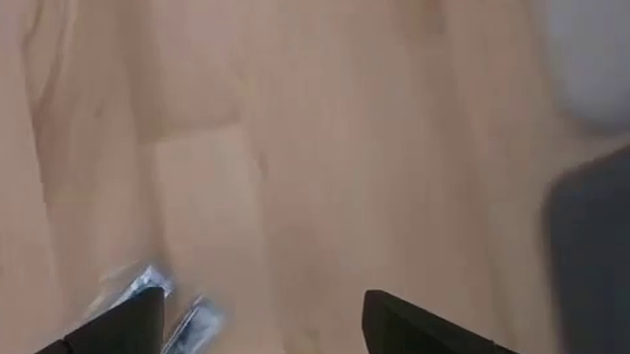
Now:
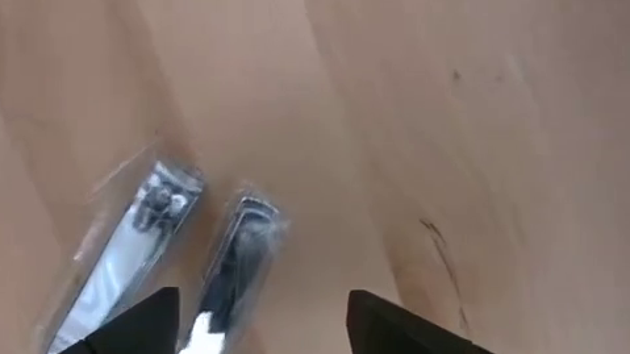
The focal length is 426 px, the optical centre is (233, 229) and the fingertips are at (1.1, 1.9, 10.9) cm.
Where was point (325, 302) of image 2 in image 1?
out of view
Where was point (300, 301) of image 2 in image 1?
out of view
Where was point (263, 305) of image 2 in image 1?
out of view
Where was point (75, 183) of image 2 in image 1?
[87, 273]
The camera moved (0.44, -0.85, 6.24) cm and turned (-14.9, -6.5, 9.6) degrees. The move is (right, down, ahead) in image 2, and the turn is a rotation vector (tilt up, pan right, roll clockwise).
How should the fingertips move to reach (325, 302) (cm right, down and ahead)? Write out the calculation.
In image 1: out of view, so can't triangulate
Estimated depth ≈ 11.7 cm
Right of the camera = (x − centre x) × depth ÷ focal length = (325 − 233) × 11.7 ÷ 426 = 2.5 cm
Down from the camera = (y − centre y) × depth ÷ focal length = (302 − 229) × 11.7 ÷ 426 = 2.0 cm
Offset = (right, down, depth) − fingertips = (2.5, 2.0, 11.7) − (1.1, 1.9, 10.9) = (1.4, 0.1, 0.8) cm
Between the fingers? maybe
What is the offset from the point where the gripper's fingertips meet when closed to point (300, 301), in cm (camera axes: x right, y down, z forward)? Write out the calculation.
In image 1: out of view, so can't triangulate
Estimated depth ≈ 11.8 cm
Right of the camera = (x − centre x) × depth ÷ focal length = (300 − 233) × 11.8 ÷ 426 = 1.9 cm
Down from the camera = (y − centre y) × depth ÷ focal length = (301 − 229) × 11.8 ÷ 426 = 2.0 cm
Offset = (right, down, depth) − fingertips = (1.9, 2.0, 11.8) − (1.1, 1.9, 10.9) = (0.8, 0.1, 0.9) cm
Between the fingers? maybe
